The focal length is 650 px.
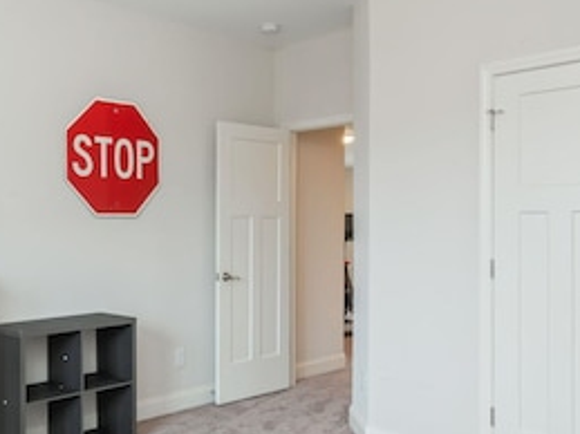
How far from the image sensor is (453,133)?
3.54 metres

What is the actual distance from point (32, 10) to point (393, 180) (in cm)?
226

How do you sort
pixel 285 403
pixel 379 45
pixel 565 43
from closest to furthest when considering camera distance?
pixel 565 43 → pixel 379 45 → pixel 285 403

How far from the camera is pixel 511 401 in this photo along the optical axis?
336cm

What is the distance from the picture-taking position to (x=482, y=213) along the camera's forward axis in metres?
3.42

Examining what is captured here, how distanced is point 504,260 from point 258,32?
238 cm

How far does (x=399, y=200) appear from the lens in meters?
3.73

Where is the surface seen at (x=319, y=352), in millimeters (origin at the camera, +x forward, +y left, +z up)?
(5654, -217, -1171)

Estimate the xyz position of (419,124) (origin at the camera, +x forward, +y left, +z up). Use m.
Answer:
(3.66, -0.67, 0.50)

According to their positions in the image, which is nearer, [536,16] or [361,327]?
[536,16]

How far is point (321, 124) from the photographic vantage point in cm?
491

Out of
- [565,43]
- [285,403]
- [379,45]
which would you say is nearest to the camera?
[565,43]

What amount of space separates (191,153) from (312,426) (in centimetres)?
198

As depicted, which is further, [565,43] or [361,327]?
[361,327]

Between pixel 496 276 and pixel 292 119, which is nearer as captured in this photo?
pixel 496 276

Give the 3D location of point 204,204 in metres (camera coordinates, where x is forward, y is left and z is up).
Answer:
(4.55, 0.62, 0.08)

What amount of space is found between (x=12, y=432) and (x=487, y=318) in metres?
2.47

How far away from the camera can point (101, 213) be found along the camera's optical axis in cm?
388

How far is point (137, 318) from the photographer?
4094 millimetres

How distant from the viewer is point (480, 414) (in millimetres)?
3424

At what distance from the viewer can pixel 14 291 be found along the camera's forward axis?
11.3 feet

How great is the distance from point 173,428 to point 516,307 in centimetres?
209

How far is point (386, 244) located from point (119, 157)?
170 centimetres
